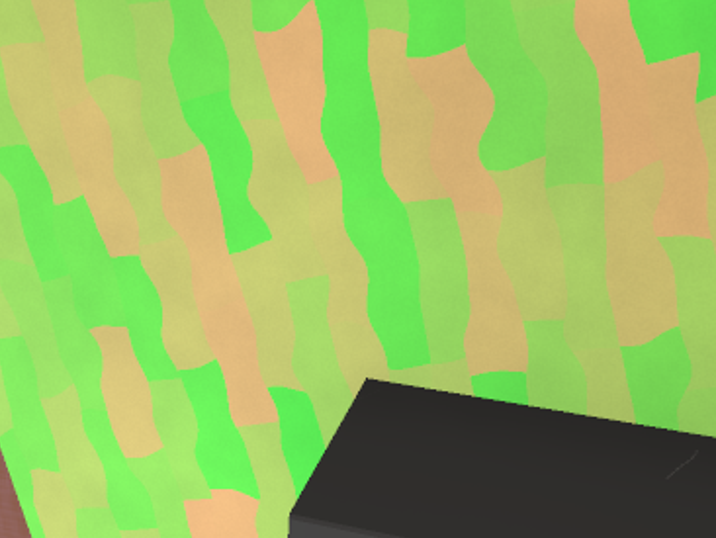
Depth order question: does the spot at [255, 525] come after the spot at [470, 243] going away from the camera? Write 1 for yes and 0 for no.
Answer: 1
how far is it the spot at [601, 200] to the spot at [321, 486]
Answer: 10.6cm.
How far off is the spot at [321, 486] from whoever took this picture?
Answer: 21.1cm.
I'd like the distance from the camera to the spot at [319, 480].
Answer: 21.3cm.
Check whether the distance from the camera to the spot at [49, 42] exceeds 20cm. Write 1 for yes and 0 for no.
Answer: 1
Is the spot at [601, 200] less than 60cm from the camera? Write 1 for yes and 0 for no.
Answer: 1
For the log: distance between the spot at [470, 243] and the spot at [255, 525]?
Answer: 12.4cm.
